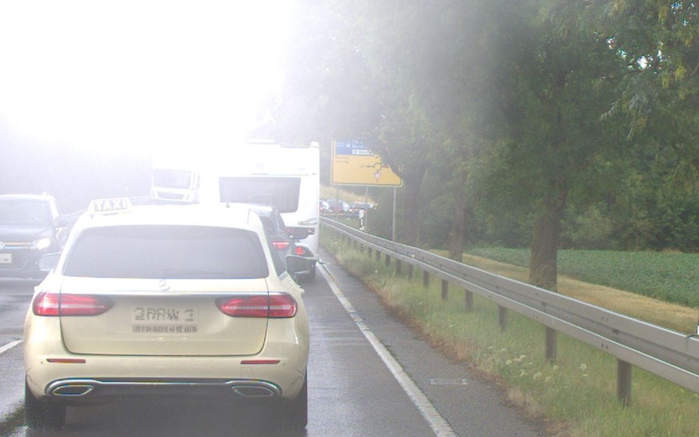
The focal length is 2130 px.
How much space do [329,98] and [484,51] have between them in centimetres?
3908

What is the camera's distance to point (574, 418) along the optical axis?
1415 cm

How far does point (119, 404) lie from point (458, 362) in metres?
7.34

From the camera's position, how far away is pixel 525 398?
16.2 metres

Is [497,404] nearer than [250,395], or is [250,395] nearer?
[250,395]

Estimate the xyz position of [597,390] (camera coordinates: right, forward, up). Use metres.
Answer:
(1.85, 15.93, -1.28)

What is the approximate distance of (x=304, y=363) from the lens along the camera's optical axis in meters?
13.0

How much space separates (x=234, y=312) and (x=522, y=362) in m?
5.29

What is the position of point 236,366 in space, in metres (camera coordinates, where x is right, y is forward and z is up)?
(-0.69, 12.85, -0.89)

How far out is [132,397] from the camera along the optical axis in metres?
12.9

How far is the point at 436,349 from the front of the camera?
21776 millimetres

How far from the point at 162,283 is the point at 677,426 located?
11.3 ft

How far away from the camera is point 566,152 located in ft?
135

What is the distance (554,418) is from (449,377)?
3810 mm

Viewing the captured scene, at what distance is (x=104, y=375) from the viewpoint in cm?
1280

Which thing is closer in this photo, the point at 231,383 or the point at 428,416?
the point at 231,383

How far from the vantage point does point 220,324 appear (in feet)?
42.4

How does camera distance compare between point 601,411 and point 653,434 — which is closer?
point 653,434

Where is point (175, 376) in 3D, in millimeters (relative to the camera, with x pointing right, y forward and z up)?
(-1044, 12802, -944)

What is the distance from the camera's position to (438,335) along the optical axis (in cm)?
2380

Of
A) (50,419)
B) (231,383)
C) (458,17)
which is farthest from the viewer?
(458,17)

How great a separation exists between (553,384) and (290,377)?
3820 mm

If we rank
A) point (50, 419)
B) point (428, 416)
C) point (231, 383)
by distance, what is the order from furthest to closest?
point (428, 416), point (50, 419), point (231, 383)
